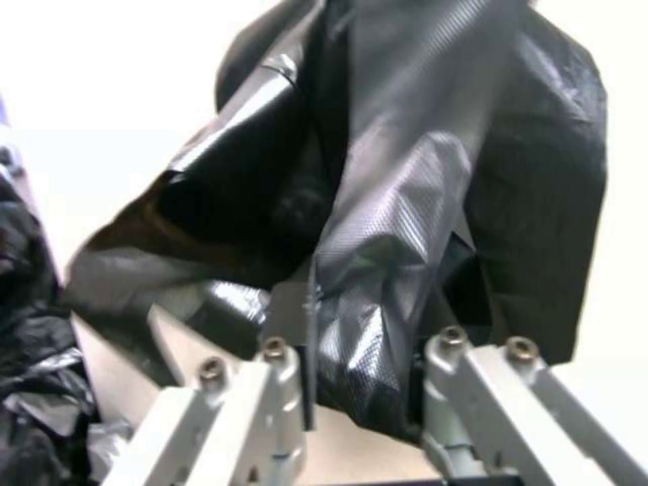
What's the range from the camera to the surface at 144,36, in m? 0.372
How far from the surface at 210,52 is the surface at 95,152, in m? 0.239
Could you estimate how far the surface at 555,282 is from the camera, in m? 0.262
